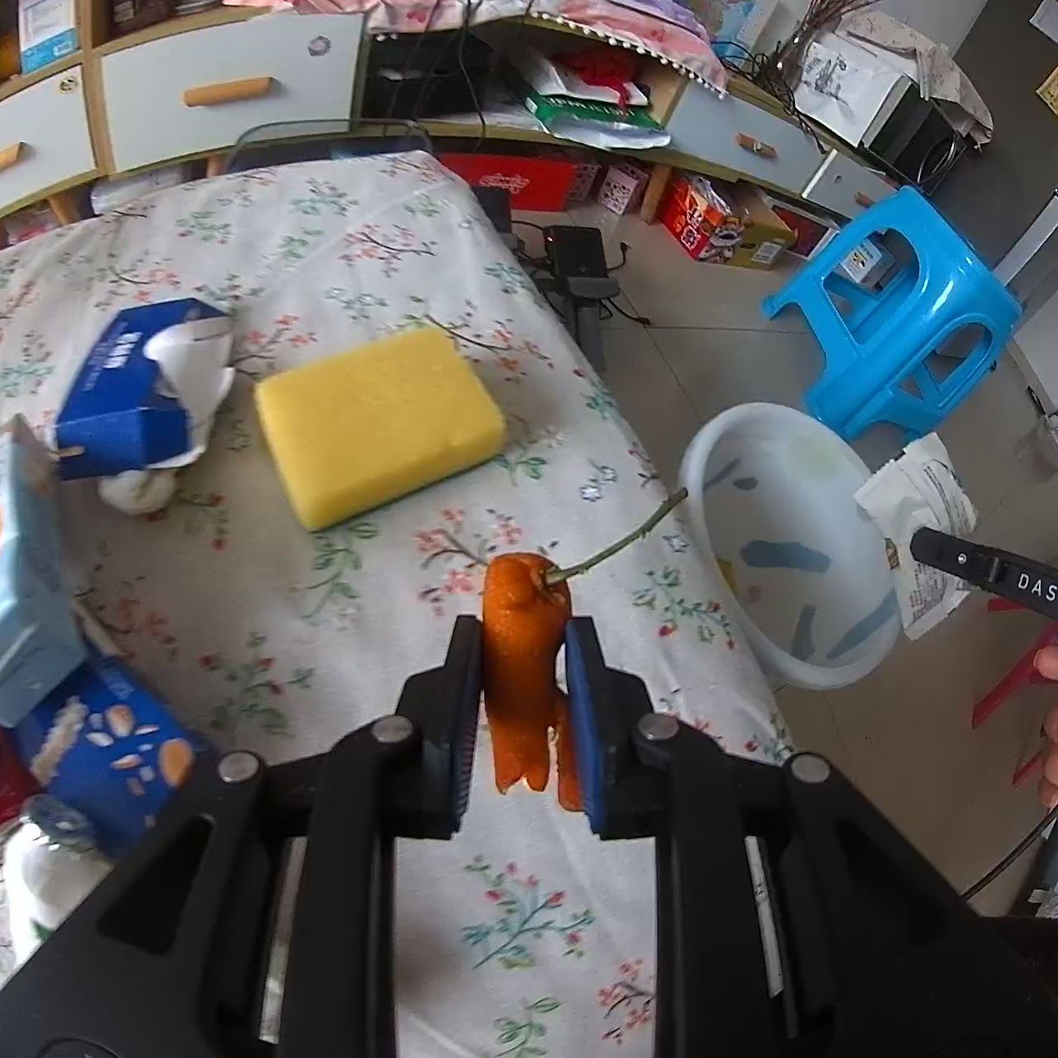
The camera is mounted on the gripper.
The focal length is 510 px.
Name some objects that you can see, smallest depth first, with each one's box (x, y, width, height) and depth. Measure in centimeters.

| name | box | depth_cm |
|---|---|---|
| dark blue box | [56, 298, 171, 181] | 14.5 |
| yellow sponge | [255, 329, 250, 201] | 17.3 |
| white plastic bucket | [680, 403, 221, 287] | 37.4 |
| blue plastic stool | [761, 186, 260, 254] | 70.0 |
| red box | [438, 153, 139, 59] | 82.9 |
| red box | [658, 176, 65, 84] | 93.0 |

